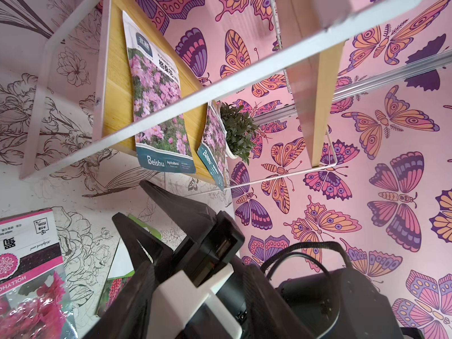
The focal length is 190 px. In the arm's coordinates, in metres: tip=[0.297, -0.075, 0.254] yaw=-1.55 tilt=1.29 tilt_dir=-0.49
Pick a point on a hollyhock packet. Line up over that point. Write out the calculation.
Hollyhock packet: pixel (4, 293)
Where the gripper would land: (174, 274)
Offset right in the picture ≈ 0.007 m (measured in the arm's xy plane; from this camera angle, the point appears left of the landing spot)
Offset up in the picture ≈ -0.012 m
Picture right, in the arm's axes = (cos(yaw), sin(yaw)) = (cos(-1.55), sin(-1.55)) = (0.021, -1.000)
Picture up, in the arm's axes = (-sin(yaw), cos(yaw)) = (1.000, 0.021)
Move = offset right × picture right + offset up × picture up = 0.007 × (0.021, -1.000) + (-0.012) × (1.000, 0.021) = (-0.012, -0.007) m
Goal = tip + move = (0.297, -0.075) + (-0.012, -0.007) = (0.285, -0.082) m
Distance to move = √((-0.012)² + (-0.007)²) = 0.014 m
Lined up before the move (within 0.02 m)? 0.014 < 0.02, so yes
